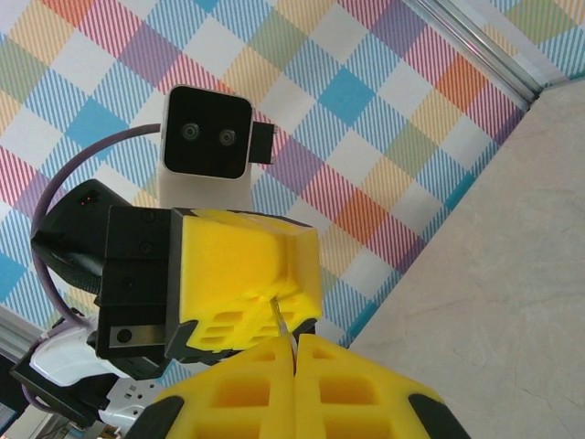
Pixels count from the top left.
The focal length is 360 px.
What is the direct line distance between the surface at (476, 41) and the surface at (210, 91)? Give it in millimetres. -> approximately 752 mm
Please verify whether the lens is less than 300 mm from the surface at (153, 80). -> no
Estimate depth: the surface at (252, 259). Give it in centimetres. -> approximately 10.4 cm
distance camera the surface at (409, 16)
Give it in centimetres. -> approximately 72.4 cm
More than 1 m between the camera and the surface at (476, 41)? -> no
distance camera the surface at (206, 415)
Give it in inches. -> approximately 2.3 in
